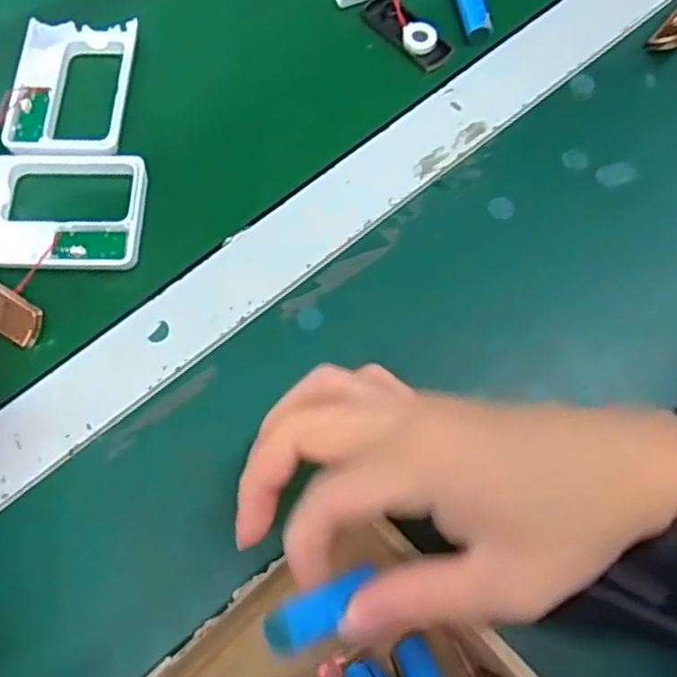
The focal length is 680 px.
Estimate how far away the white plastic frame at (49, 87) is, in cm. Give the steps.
Endpoints: (3, 145), (137, 21)
Real size ≈ 10.8 cm
Size in pixels = √((137 - 3)² + (145 - 21)²) = 183 px
Distance from the camera = focal length · real size / size in pixels = 680 · 10.8 / 183 = 40.1 cm
